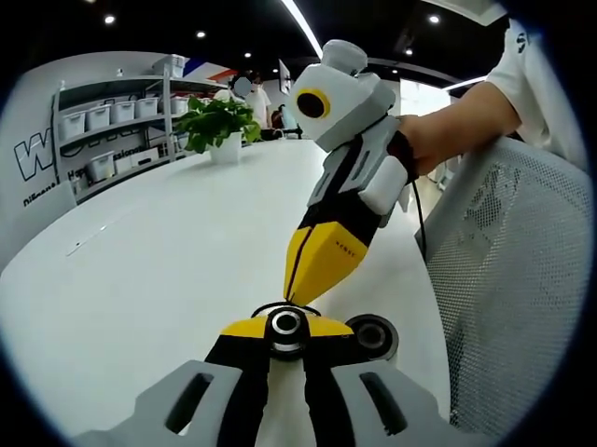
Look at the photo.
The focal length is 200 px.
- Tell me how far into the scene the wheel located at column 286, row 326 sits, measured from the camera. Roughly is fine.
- From the lens, the wheel located at column 286, row 326 is about 0.12 m away.
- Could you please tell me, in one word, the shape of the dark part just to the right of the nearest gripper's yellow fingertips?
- Round
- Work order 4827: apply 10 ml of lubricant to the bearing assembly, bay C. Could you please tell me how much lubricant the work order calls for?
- The work order calls for 10 ml of lubricant.
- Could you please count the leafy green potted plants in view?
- One potted plant
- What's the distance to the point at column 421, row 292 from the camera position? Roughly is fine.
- From where the picture was taken, the point at column 421, row 292 is about 0.16 m away.
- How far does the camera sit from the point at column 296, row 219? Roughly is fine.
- The distance between the lens and the point at column 296, row 219 is 0.30 m.
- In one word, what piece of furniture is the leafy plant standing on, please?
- Table
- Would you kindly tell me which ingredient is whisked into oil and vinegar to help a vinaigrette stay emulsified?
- Mustard
